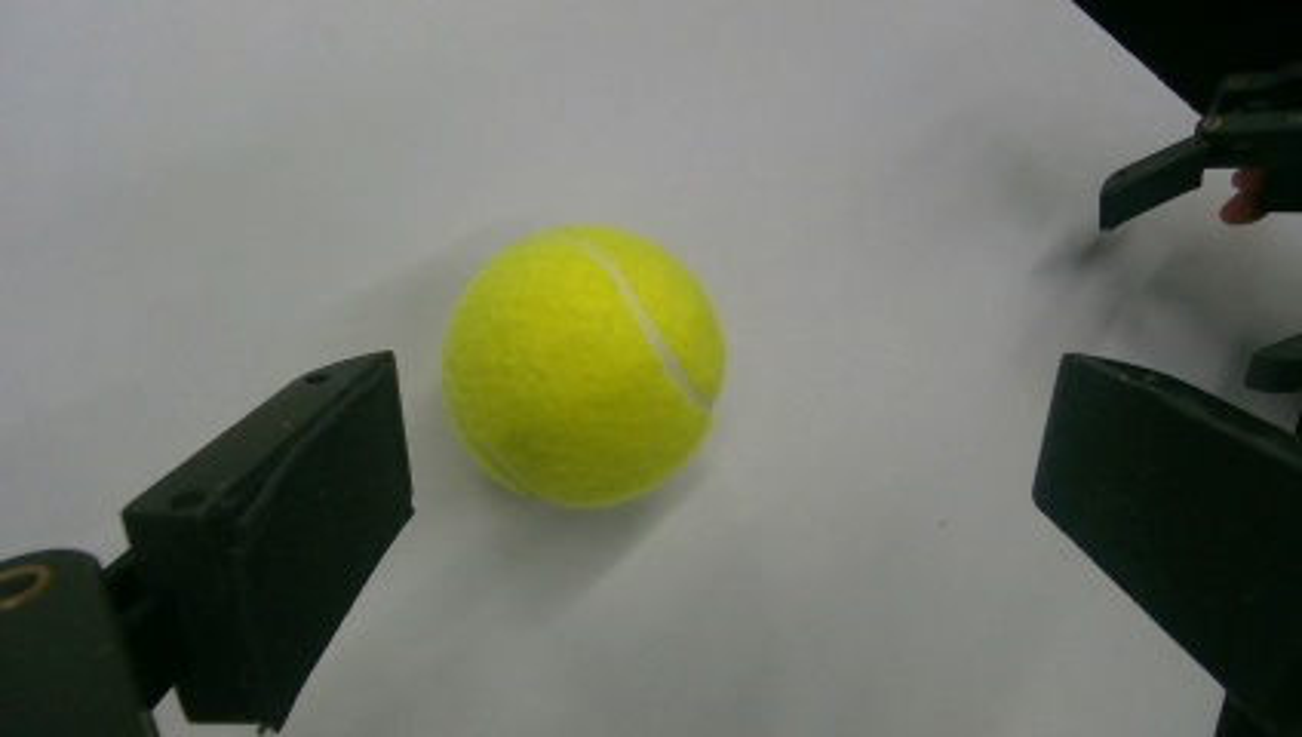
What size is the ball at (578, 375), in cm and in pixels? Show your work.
Physical size ≈ 6.1 cm
Edge pixels: (545, 498), (618, 231)
Size in pixels = √((618 - 545)² + (498 - 231)²) = 277 px
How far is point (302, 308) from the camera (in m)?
0.18
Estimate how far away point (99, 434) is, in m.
0.15
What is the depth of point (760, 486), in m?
0.20
